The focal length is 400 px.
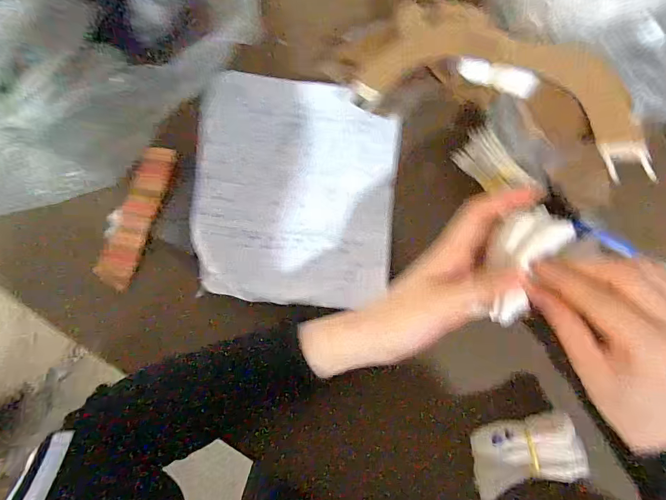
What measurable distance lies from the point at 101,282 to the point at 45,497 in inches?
7.16

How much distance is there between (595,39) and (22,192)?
453mm

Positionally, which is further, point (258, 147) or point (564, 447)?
point (258, 147)

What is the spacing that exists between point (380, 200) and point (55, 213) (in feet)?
0.934

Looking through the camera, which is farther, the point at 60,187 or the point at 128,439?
the point at 60,187

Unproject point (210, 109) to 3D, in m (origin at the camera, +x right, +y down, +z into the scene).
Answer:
(-0.105, -0.121, 0.355)

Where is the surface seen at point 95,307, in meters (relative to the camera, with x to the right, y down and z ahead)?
(-0.208, 0.051, 0.360)

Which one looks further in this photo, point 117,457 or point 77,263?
point 77,263

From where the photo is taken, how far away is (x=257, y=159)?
1.185ft

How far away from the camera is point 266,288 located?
0.340m

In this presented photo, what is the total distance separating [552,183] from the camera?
322mm

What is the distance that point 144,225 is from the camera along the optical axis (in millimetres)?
387

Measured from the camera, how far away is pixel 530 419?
290 millimetres

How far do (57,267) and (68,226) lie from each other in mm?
39

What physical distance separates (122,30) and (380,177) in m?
0.268

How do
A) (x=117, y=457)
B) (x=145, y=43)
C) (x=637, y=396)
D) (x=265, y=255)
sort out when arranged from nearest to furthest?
1. (x=637, y=396)
2. (x=117, y=457)
3. (x=265, y=255)
4. (x=145, y=43)

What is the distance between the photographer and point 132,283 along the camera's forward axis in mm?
378

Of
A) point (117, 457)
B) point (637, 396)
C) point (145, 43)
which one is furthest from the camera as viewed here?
point (145, 43)

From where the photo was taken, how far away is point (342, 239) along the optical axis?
351 mm

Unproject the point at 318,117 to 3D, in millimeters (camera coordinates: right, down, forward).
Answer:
(-12, -118, 364)

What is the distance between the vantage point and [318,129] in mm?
364

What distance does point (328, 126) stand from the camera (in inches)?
14.33

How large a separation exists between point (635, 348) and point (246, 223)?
0.961 ft
